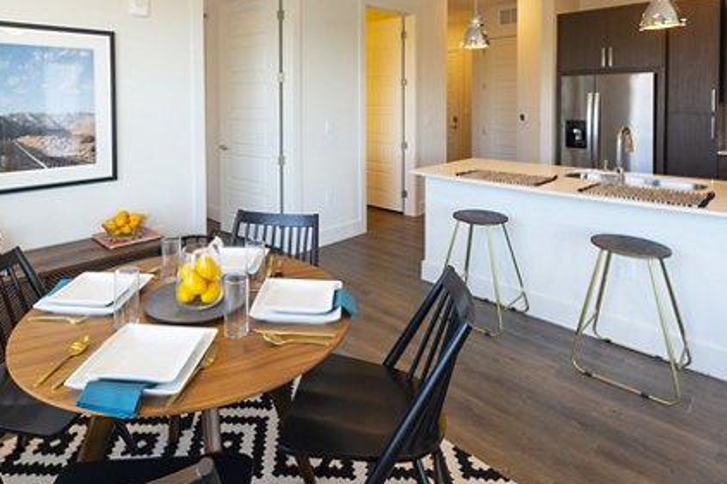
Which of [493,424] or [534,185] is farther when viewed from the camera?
[534,185]

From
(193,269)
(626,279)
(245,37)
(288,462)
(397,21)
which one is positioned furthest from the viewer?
(397,21)

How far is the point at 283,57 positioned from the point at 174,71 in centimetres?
138

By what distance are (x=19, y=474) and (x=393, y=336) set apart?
2.05 meters

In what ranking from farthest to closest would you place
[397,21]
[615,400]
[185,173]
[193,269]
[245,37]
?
1. [397,21]
2. [245,37]
3. [185,173]
4. [615,400]
5. [193,269]

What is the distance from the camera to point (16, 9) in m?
3.06

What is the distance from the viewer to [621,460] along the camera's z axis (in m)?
2.37

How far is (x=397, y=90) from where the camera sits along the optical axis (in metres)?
6.67

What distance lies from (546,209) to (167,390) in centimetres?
300

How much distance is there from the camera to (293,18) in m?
4.92

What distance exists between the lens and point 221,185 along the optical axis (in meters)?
6.02

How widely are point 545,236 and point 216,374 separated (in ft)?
9.42

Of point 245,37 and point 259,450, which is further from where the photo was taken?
point 245,37

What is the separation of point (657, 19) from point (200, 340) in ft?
10.2

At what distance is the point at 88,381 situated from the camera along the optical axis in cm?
130

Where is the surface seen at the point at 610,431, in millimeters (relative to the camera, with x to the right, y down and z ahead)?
(1033, 798, 2581)

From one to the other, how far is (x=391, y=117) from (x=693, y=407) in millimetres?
4717

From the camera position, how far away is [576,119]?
258 inches

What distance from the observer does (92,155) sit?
352 centimetres

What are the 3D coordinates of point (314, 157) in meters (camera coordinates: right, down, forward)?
(-0.46, -0.77, 5.37)

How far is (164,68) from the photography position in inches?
151

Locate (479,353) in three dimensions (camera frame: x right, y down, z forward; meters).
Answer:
(0.63, 0.62, 3.33)

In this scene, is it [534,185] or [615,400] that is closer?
[615,400]
